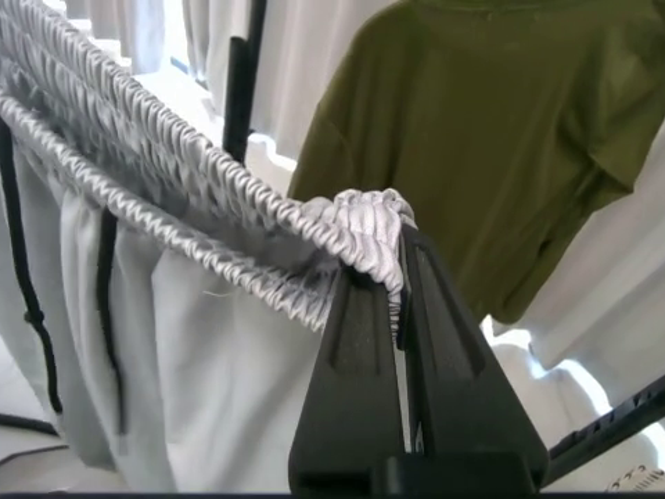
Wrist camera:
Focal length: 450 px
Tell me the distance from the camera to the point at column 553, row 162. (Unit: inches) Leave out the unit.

20.4

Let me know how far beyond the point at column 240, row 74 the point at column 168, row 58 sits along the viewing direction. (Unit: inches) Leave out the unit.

47.6

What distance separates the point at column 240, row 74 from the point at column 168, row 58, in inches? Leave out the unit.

56.3

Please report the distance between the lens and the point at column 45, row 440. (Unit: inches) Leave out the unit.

36.0

